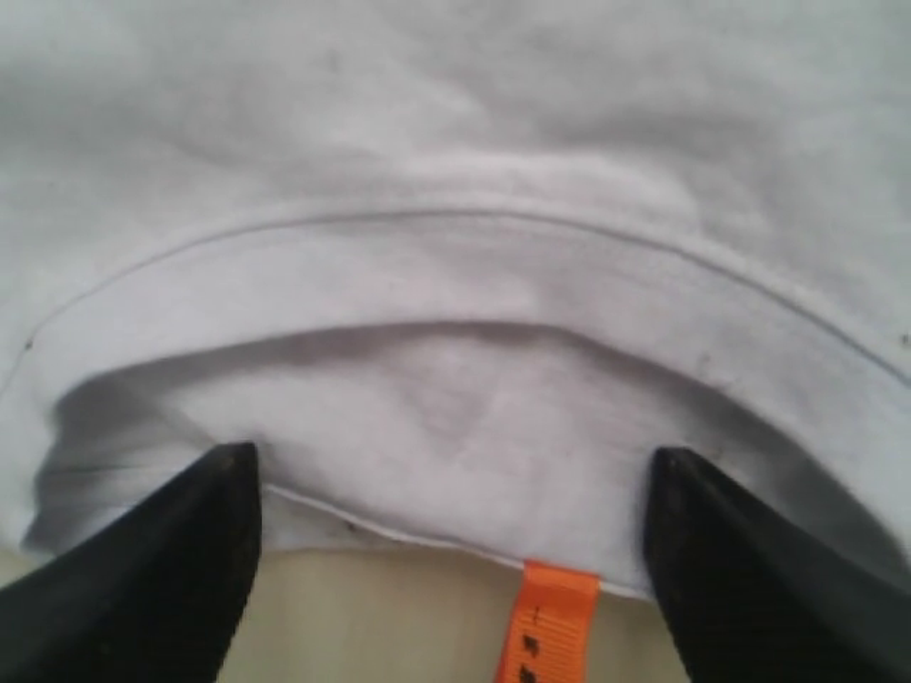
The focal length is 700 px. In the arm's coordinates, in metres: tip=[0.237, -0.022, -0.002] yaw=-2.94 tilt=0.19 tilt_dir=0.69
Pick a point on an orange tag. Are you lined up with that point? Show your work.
Orange tag: at (548, 626)
Where the gripper would land: (462, 496)
Gap right in the picture: about 0.015 m
Gap up in the picture: about -0.014 m
Picture right, in the arm's axes = (cos(yaw), sin(yaw)) = (cos(-2.94), sin(-2.94)) = (-0.980, -0.200)
Picture up, in the arm's axes = (-sin(yaw), cos(yaw)) = (0.200, -0.980)
Move = gap right * picture right + gap up * picture up = 0.015 * (-0.980, -0.200) + (-0.014) * (0.200, -0.980) = (-0.018, 0.011) m
Target = tip + move = (0.237, -0.022) + (-0.018, 0.011) = (0.219, -0.011) m
Length of the move = sqrt((-0.018)^2 + 0.011^2) = 0.021 m
Lined up (within 0.02 m)? 0.021 >= 0.02, so no
